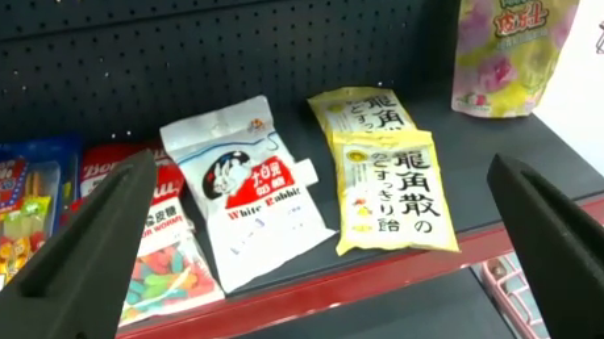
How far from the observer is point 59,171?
518 mm

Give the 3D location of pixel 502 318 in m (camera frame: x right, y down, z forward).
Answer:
(0.385, 0.289, 0.827)

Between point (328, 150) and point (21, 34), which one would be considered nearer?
point (21, 34)

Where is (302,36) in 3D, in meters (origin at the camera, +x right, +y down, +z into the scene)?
(0.001, -0.180, 0.593)

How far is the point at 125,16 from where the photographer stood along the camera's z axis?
1.657 feet

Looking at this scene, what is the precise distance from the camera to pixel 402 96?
67.9cm

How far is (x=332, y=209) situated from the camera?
1.689 ft

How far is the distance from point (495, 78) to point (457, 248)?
0.280 meters

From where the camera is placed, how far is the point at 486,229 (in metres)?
0.506

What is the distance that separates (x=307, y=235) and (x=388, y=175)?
13.1 centimetres

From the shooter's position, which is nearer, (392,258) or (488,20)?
(392,258)

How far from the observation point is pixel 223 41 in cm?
56.1

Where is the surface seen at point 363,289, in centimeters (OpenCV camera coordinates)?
(7.0, 13.5, 48.0)

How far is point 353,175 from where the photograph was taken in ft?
1.733

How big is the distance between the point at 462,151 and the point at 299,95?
247 millimetres

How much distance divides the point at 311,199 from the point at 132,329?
0.795 ft

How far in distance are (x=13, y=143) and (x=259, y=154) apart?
0.320 metres

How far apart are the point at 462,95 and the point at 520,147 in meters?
0.110

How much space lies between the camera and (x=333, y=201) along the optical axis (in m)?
0.524

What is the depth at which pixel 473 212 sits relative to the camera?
0.521 meters
